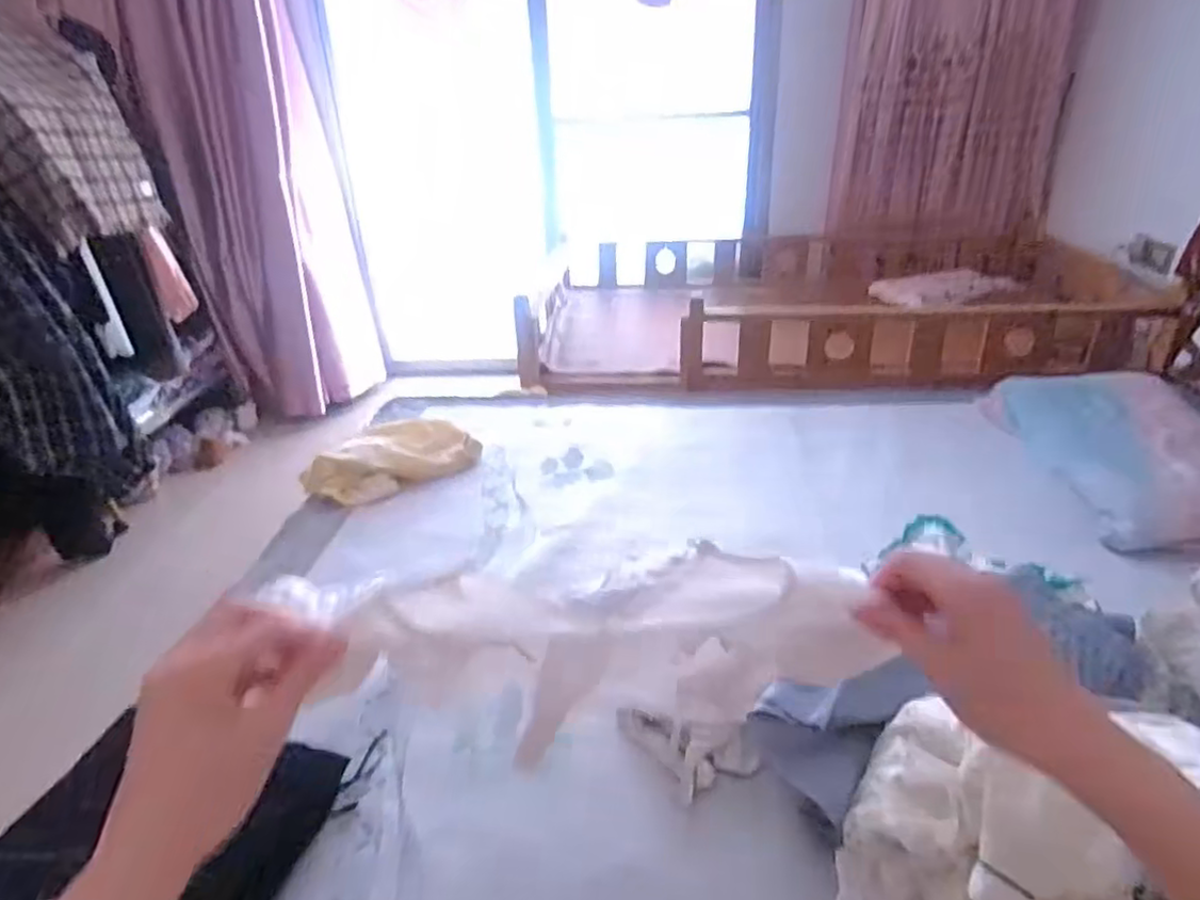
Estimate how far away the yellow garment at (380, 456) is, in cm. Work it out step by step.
Edge pixels: (304, 491), (470, 434)
Real span ≈ 38.4 cm
Span in the image = √((470 − 304)² + (491 − 434)²) = 176 px
Focal length ≈ 690 px
Distance from the camera = focal length × real span ÷ span in the image = 690 × 38.4 ÷ 176 = 150.5 cm
